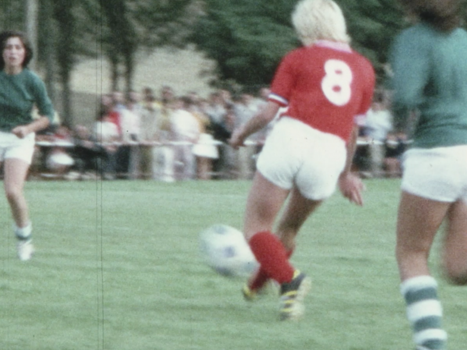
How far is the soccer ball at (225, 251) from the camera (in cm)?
721.1
